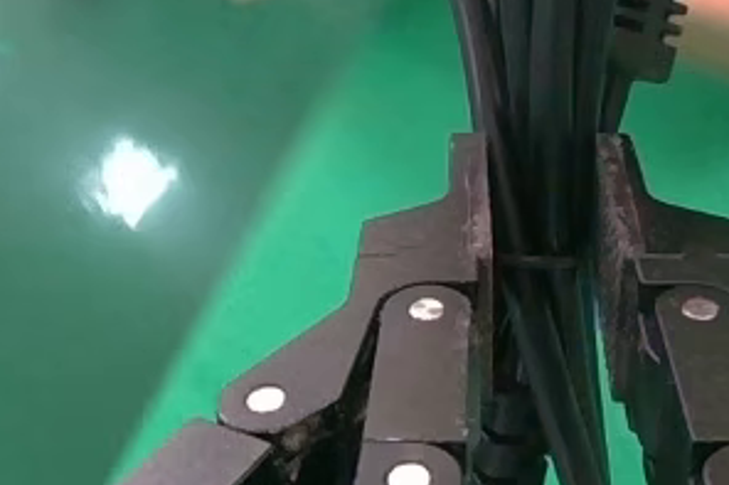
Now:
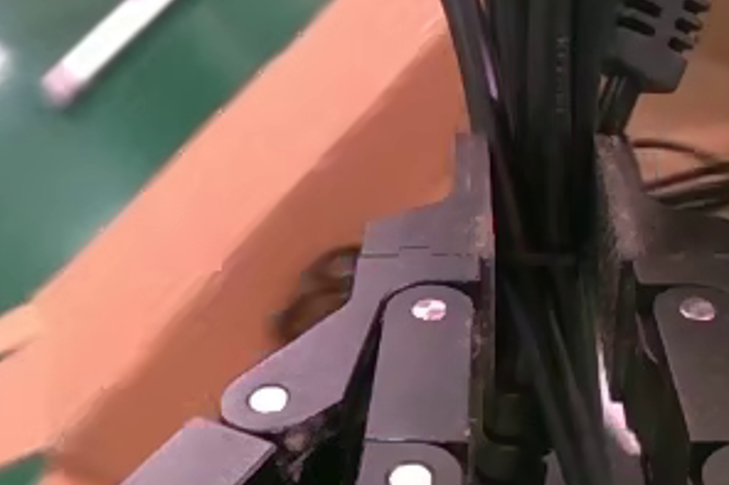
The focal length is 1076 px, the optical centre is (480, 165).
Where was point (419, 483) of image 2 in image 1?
on the gripper
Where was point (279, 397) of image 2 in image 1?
on the gripper
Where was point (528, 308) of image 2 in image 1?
moved
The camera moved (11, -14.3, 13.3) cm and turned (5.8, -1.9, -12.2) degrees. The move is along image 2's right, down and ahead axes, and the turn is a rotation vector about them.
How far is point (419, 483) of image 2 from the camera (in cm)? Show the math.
Same point in image 1: it moves with the camera, so can't triangulate
Depth by eye: about 9.5 cm
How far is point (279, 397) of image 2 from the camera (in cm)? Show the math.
Same point in image 1: it moves with the camera, so can't triangulate
Depth by eye: about 10.8 cm
